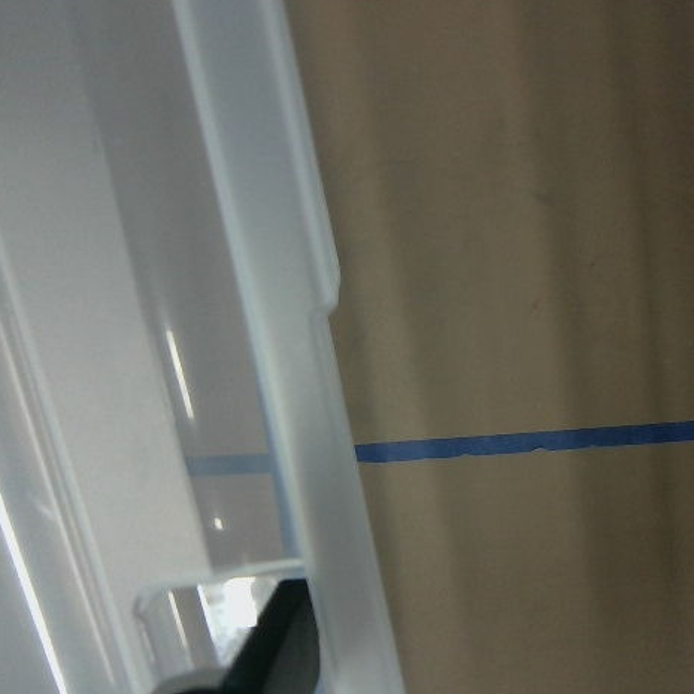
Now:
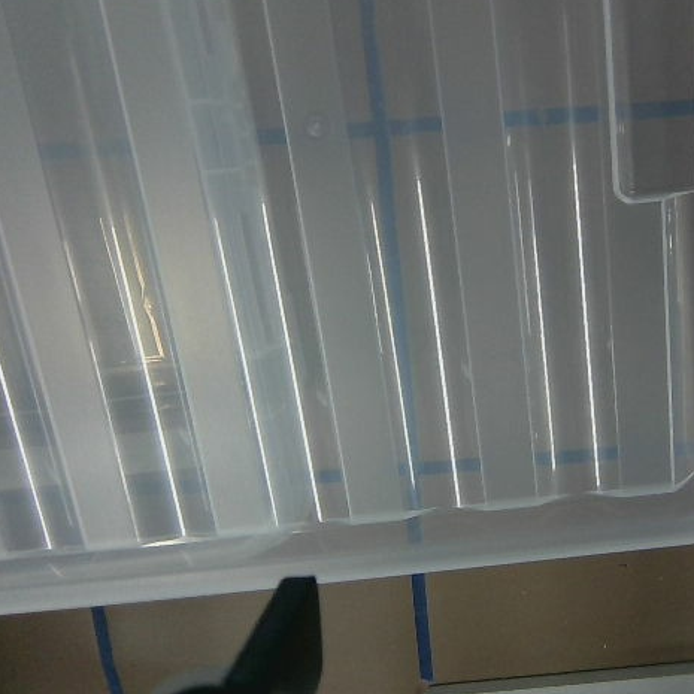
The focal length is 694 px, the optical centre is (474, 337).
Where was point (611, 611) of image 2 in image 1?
out of view
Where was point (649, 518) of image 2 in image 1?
out of view
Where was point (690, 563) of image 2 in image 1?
out of view
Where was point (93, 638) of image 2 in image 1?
out of view
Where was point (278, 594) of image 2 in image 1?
on the gripper
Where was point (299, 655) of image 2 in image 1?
on the gripper
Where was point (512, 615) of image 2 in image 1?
out of view
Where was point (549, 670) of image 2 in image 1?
out of view
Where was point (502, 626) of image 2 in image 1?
out of view
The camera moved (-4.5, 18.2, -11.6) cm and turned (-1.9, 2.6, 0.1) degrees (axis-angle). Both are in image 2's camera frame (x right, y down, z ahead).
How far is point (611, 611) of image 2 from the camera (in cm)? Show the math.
Same point in image 1: out of view, so can't triangulate
Depth by eye ≈ 55.1 cm
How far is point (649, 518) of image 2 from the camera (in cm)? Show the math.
Same point in image 1: out of view, so can't triangulate
Depth by eye ≈ 32.9 cm
